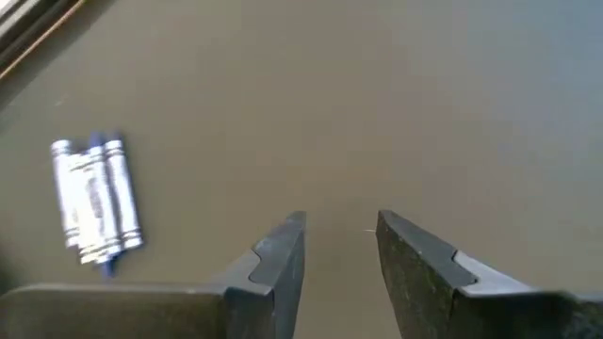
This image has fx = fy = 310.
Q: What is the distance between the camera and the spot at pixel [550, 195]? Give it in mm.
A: 190 mm
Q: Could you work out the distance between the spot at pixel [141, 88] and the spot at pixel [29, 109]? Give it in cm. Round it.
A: 9 cm
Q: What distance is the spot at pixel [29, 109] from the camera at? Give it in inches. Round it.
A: 9 in
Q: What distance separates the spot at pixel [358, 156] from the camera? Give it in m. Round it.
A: 0.20 m
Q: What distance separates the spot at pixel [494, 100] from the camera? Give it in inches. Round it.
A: 8 in
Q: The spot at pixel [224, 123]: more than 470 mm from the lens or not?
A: no
